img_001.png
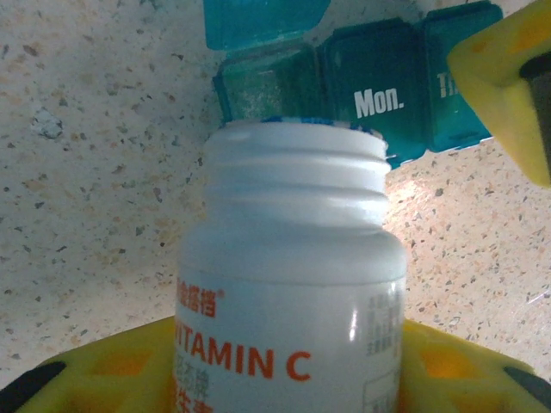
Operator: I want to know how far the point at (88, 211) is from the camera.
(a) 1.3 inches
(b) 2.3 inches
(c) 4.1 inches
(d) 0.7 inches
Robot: (c)
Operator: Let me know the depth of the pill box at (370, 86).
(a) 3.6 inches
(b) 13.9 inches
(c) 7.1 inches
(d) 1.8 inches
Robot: (a)
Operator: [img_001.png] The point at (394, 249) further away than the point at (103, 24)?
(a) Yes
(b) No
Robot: (b)
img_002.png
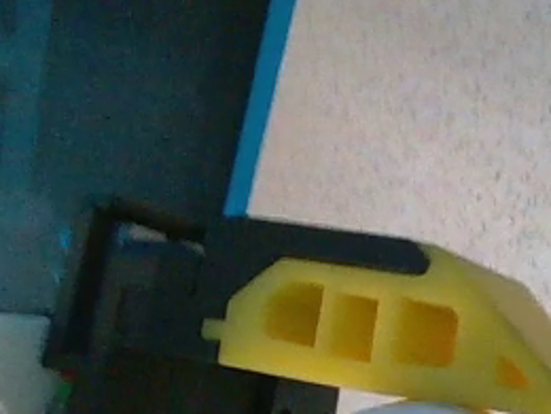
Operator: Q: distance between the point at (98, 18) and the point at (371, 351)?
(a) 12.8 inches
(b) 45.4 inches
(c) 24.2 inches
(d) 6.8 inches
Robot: (c)
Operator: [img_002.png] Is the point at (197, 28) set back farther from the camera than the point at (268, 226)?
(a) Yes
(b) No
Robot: (a)
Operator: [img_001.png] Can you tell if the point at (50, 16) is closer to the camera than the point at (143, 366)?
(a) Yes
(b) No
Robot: (b)
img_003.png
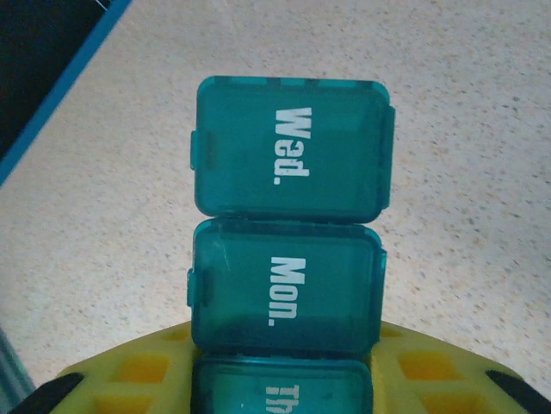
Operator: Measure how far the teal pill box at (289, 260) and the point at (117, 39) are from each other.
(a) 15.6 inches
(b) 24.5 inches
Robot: (b)
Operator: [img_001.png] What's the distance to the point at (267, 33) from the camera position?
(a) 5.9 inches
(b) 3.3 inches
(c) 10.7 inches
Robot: (b)
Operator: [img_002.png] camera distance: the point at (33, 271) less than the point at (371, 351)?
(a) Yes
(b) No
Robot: (b)
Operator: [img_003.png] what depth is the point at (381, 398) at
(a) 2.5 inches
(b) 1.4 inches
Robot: (a)
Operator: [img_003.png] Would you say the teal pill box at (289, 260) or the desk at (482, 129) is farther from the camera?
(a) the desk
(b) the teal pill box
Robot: (a)
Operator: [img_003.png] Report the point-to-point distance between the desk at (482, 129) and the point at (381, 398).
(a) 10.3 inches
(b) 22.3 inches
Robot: (a)
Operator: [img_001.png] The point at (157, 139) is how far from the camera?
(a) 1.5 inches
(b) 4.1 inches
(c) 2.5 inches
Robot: (b)
